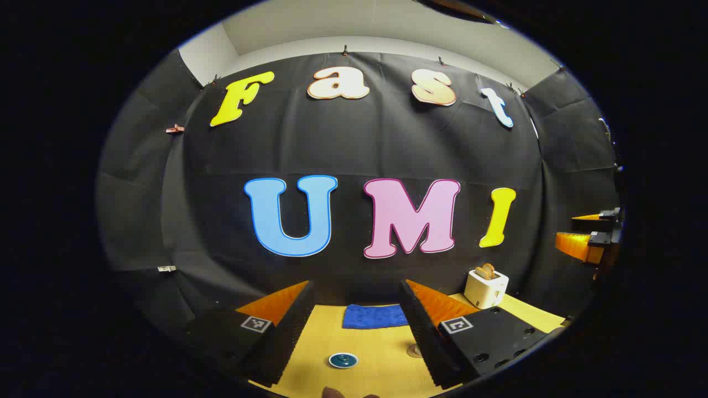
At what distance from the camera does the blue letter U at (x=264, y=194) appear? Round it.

54 cm

